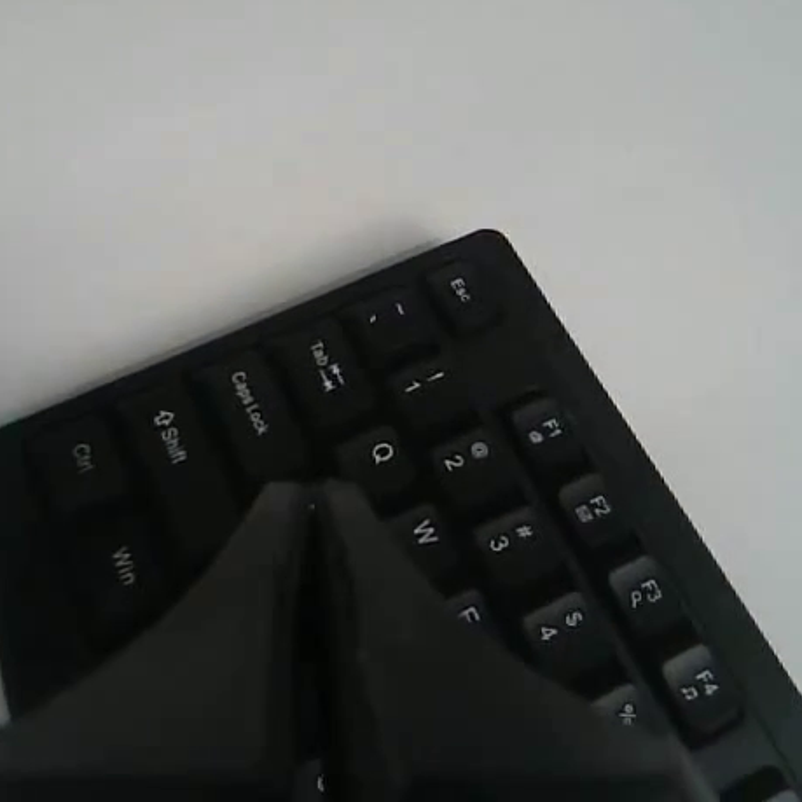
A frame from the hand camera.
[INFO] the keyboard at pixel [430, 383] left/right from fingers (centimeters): right by 2.9
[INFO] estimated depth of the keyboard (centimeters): 19.5
